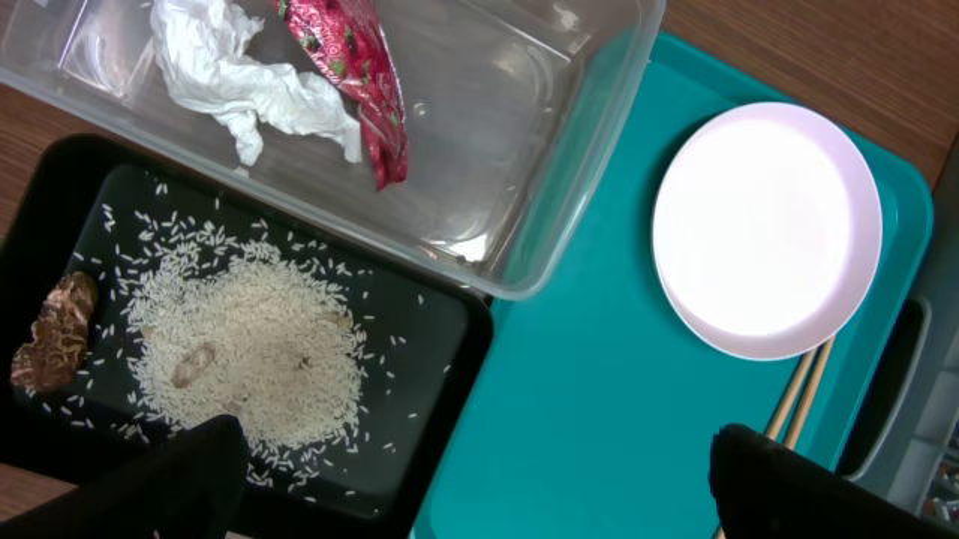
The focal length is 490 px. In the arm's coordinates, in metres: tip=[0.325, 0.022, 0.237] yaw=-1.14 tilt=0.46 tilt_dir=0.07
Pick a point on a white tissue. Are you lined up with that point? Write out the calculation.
White tissue: pixel (234, 89)
Spot straight below the gripper: (420, 309)
Offset right in the picture ≈ -0.107 m
Offset up in the picture ≈ 0.128 m
Picture right, in the arm's axes = (cos(yaw), sin(yaw)) = (cos(-1.14), sin(-1.14)) = (0.418, -0.909)
Picture up, in the arm's axes = (-sin(yaw), cos(yaw)) = (0.909, 0.418)
Move = offset right · picture right + offset up · picture up = -0.107 · (0.418, -0.909) + 0.128 · (0.909, 0.418) = (0.072, 0.151) m
Target = tip + move = (0.325, 0.022) + (0.072, 0.151) = (0.397, 0.173) m
Distance to move = √(0.072² + 0.151²) = 0.167 m
Lined up (within 0.02 m)? 0.167 ≥ 0.02, so no
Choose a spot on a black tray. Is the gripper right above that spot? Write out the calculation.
Black tray: pixel (92, 174)
Spot straight below the gripper: (420, 309)
Offset right in the picture ≈ -0.199 m
Offset up in the picture ≈ 0.084 m
Picture right, in the arm's axes = (cos(yaw), sin(yaw)) = (cos(-1.14), sin(-1.14)) = (0.418, -0.909)
Picture up, in the arm's axes = (-sin(yaw), cos(yaw)) = (0.909, 0.418)
Move = offset right · picture right + offset up · picture up = -0.199 · (0.418, -0.909) + 0.084 · (0.909, 0.418) = (-0.007, 0.216) m
Target = tip + move = (0.325, 0.022) + (-0.007, 0.216) = (0.318, 0.238) m
Distance to move = √((-0.007)² + 0.216²) = 0.216 m
Lined up (within 0.02 m)? 0.216 ≥ 0.02, so no
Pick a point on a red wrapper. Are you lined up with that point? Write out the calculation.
Red wrapper: pixel (334, 24)
Spot straight below the gripper: (420, 309)
Offset right in the picture ≈ -0.053 m
Offset up in the picture ≈ 0.171 m
Picture right, in the arm's axes = (cos(yaw), sin(yaw)) = (cos(-1.14), sin(-1.14)) = (0.418, -0.909)
Picture up, in the arm's axes = (-sin(yaw), cos(yaw)) = (0.909, 0.418)
Move = offset right · picture right + offset up · picture up = -0.053 · (0.418, -0.909) + 0.171 · (0.909, 0.418) = (0.133, 0.120) m
Target = tip + move = (0.325, 0.022) + (0.133, 0.120) = (0.458, 0.142) m
Distance to move = √(0.133² + 0.120²) = 0.179 m
Lined up (within 0.02 m)? 0.179 ≥ 0.02, so no
